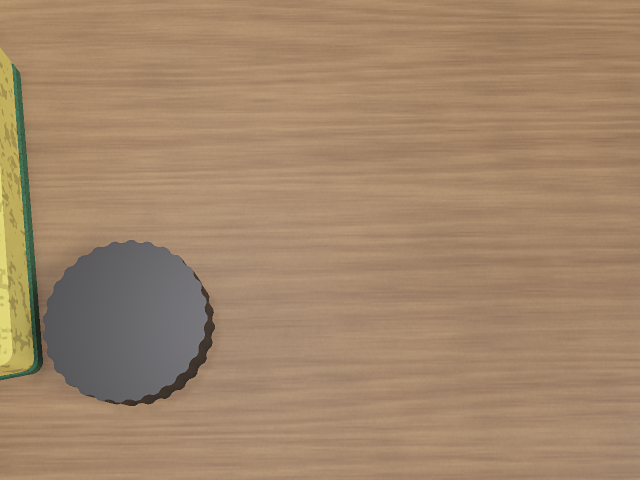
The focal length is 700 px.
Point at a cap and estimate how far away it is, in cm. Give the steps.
Position in the image: (128, 323)
Edges: (68, 384), (186, 266)
Size in the image = √((186 − 68)² + (384 − 266)²) = 167 px
Physical size ≈ 4.6 cm
Distance = focal length × physical size ÷ size in the image = 700 × 4.6 ÷ 167 = 19.3 cm
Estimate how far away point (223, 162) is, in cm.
22.9
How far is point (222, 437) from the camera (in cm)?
20.4
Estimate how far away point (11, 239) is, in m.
0.202
